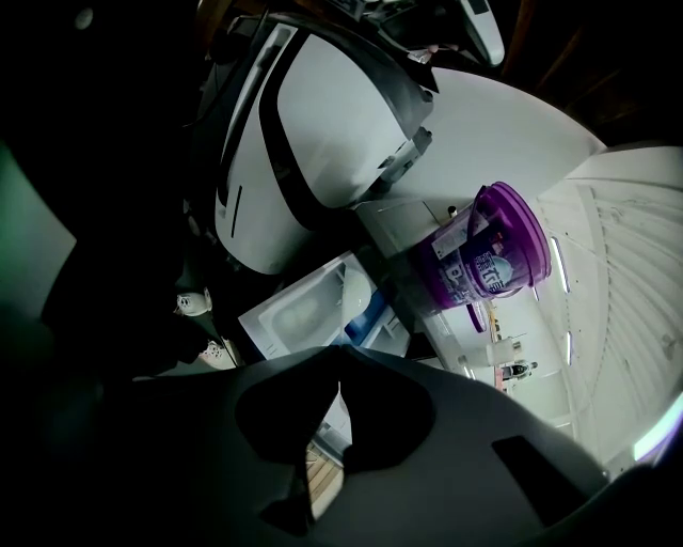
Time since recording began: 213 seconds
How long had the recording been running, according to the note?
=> It had been running for 213 seconds.
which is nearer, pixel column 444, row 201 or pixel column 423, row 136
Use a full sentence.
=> Weighing pixel column 444, row 201 against pixel column 423, row 136 for camera distance, the nearer is pixel column 423, row 136.
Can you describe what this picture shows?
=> A wide-angle, tilted view past dark gripper parts shows a purple bucket with a printed label, a pale open container with things in it, large white surfaces and a room with bright lights on the right.
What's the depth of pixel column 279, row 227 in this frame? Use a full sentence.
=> Judging by eye, pixel column 279, row 227 is 0.478m from the camera.
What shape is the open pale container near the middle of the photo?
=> It is rectangular.
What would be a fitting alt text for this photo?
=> A tilted wide-angle gripper view of a purple bucket near a pale bin in a dim workspace.
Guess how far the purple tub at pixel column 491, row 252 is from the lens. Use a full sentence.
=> The purple tub at pixel column 491, row 252 sits 0.158m from the camera.
